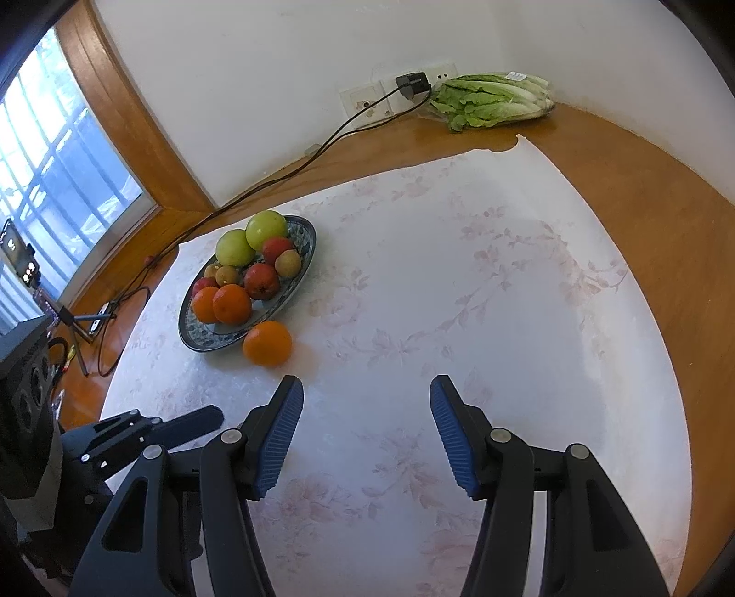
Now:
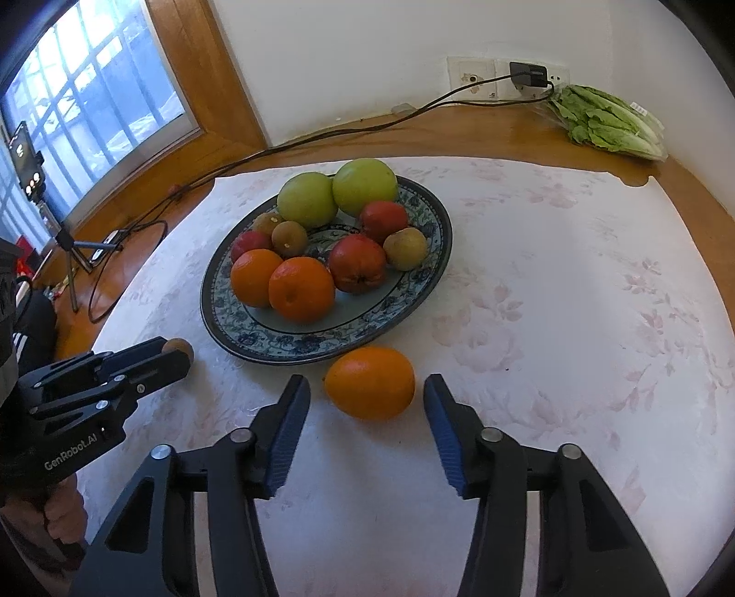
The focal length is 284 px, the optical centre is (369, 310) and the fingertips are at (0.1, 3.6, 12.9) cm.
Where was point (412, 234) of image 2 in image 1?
[287, 254]
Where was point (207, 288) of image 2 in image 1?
[182, 321]
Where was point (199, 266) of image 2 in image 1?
[176, 311]
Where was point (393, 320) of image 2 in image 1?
[282, 308]
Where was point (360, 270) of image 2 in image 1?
[259, 284]
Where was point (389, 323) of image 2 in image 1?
[279, 310]
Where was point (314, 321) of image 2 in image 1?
[243, 322]
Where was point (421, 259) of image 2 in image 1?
[297, 268]
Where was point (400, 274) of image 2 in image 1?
[290, 281]
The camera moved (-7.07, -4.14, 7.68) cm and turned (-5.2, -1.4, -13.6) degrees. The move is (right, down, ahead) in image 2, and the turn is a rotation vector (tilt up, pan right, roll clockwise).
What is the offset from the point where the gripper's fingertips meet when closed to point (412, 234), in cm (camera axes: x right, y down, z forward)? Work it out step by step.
Same point in image 1: (287, 254)
Lens distortion: small
With the camera's turn undone = (287, 254) rotated by (5.2, 1.4, 13.6) degrees = (311, 210)
Disparity in x = 311 - 412 = -101 px
Pixels from centre = 311 - 369 = -58 px
Depth = (focal length * move right - pixels from centre * move ahead) / disparity = (284 * (-7.07) - (-58) * 7.68) / (-101) = (-2007.88 - (-445.44)) / (-101) = -1562.44 / (-101) = 15.5 cm
Right of the camera = (x - centre x) * depth / focal length = (412 - 369) * 15.5 / 284 = 2.3 cm
Down from the camera = (y - centre y) * depth / focal length = (234 - 310) * 15.5 / 284 = -4.1 cm
Offset = (right, down, depth) - fingertips = (2.3, -4.1, 15.5) - (0.1, 3.6, 12.9) = (2.2, -7.7, 2.6) cm
Between the fingers? no
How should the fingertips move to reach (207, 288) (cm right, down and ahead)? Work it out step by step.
Same point in image 1: (182, 321)
Lens distortion: too large to triangulate
Estimated depth ~ 17.8 cm
Right of the camera ~ -11.5 cm
Down from the camera ~ -1.6 cm
Offset = (right, down, depth) - fingertips = (-11.5, -1.6, 17.8) - (0.1, 3.6, 12.9) = (-11.6, -5.2, 4.9) cm
Between the fingers? no
